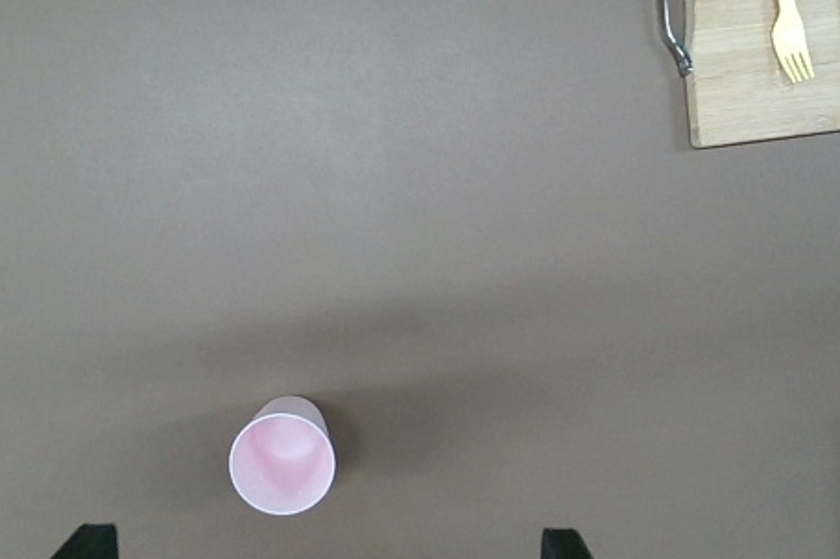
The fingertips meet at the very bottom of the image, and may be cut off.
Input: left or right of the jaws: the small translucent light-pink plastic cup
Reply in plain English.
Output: The answer is left.
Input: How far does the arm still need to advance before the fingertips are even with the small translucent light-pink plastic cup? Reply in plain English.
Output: About 41.1 centimeters along the axis.
